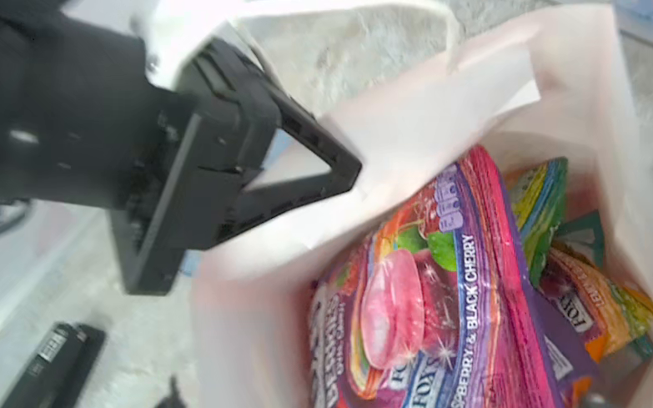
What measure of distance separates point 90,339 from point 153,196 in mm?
408

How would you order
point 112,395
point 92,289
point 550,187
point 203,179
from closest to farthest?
point 203,179, point 550,187, point 112,395, point 92,289

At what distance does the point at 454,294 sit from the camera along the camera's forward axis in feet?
0.84

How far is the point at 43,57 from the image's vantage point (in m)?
0.17

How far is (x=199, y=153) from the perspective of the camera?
0.563 ft

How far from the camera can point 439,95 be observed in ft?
0.80

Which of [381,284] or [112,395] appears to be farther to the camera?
[112,395]

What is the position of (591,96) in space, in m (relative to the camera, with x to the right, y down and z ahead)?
(0.124, -0.047, 0.249)

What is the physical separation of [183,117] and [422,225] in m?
0.14

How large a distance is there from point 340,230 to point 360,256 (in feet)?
0.08

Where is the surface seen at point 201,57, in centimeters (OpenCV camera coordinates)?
(-4.2, -4.7, 19.0)

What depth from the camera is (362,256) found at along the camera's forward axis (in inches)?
11.76

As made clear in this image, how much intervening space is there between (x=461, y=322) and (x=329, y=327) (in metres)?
0.08

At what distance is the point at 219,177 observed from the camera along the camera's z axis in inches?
7.04

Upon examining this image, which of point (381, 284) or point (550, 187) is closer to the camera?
point (381, 284)

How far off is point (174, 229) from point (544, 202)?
0.23m

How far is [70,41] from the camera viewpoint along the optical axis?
174 millimetres

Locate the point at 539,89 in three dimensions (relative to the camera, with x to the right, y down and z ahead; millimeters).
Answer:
(101, -51, 255)

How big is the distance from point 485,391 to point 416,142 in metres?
0.10

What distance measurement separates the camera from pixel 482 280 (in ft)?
0.81

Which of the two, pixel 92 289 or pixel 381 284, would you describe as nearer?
pixel 381 284

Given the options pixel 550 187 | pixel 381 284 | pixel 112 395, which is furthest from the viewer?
pixel 112 395

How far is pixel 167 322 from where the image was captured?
1.760ft
